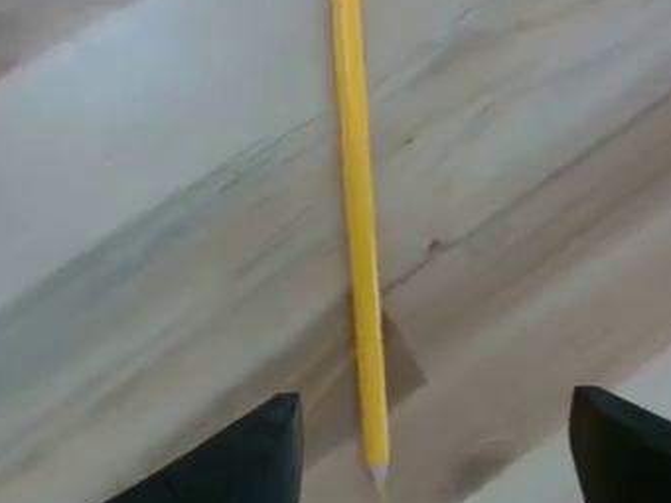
### Is the yellow pencil at pixel (354, 204) beyond where the jaws end up after a 20 centimeters advance along their pointing direction? (yes/no)
No.

### Is the robot's tool lined up with the yellow pencil at pixel (354, 204), allowing 1.6 centimeters of error? (yes/no)
No.

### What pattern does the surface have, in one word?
Streaked

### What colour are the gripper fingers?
Black

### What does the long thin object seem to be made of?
It seems to be made of painted wood, like a pencil.

